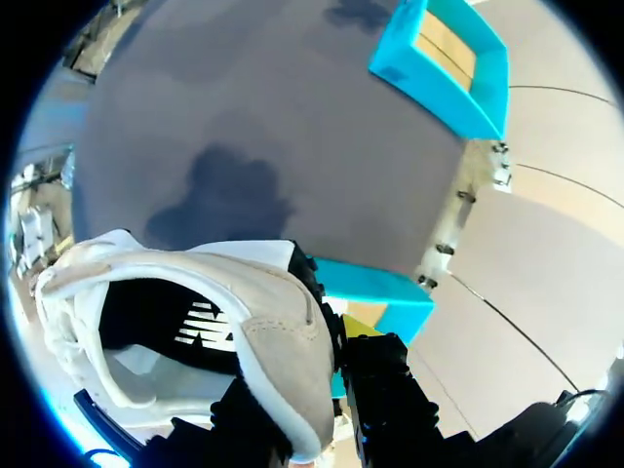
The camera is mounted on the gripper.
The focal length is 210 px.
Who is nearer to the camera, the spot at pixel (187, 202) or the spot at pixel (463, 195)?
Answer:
spot at pixel (187, 202)
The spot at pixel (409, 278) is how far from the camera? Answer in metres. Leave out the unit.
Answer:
0.54
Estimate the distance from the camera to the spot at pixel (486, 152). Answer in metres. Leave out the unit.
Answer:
1.40
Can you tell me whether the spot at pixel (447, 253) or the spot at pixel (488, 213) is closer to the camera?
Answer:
spot at pixel (488, 213)
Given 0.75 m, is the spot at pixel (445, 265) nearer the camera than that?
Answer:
No
